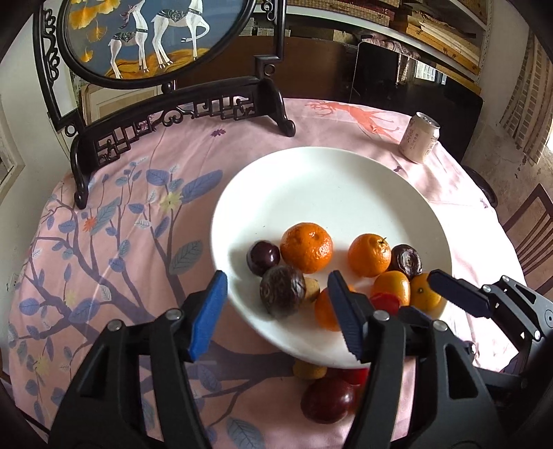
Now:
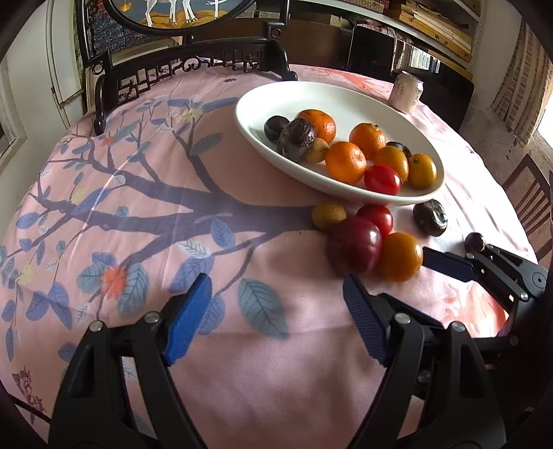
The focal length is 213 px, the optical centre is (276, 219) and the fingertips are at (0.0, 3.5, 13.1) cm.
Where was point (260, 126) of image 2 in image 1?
[244, 246]
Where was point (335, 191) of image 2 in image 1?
[316, 360]
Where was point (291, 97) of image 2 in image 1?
[285, 175]
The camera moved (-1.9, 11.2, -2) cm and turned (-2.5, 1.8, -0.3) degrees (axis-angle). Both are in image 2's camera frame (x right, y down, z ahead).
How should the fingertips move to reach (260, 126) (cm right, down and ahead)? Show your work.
Match in image 1: (244, 246)
Lens distortion: small
Corrected for the turn = (244, 246) rotated by (2.5, -1.8, 0.3) degrees = (237, 237)
Parallax in y = 237 - 126 = 111 px
Pixels from centre = 237 - 219 = 18 px
Depth = (focal length * move down - pixels from centre * move ahead) / parallax = (213 * 11.2 - 18 * (-2)) / 111 = (2385.6 - (-36)) / 111 = 2421.6 / 111 = 21.8 cm
Right of the camera: about -1.7 cm
Down from the camera: about -10.3 cm
From the fingertips = (right, down, depth) - fingertips = (-1.7, -10.3, 21.8) - (0.0, 3.5, 13.1) = (-1.7, -13.8, 8.7) cm
Is that point where the fingertips would close? no
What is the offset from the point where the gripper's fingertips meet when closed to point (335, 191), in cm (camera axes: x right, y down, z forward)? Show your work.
Match in image 1: (316, 360)
Lens distortion: too large to triangulate
Depth by eye: about 15.0 cm
Right of the camera = (x - centre x) * depth / focal length = (335 - 276) * 15.0 / 213 = 4.2 cm
Down from the camera = (y - centre y) * depth / focal length = (191 - 219) * 15.0 / 213 = -2.0 cm
From the fingertips = (right, down, depth) - fingertips = (4.2, -2.0, 15.0) - (0.0, 3.5, 13.1) = (4.2, -5.5, 1.9) cm
Is that point where the fingertips would close? no
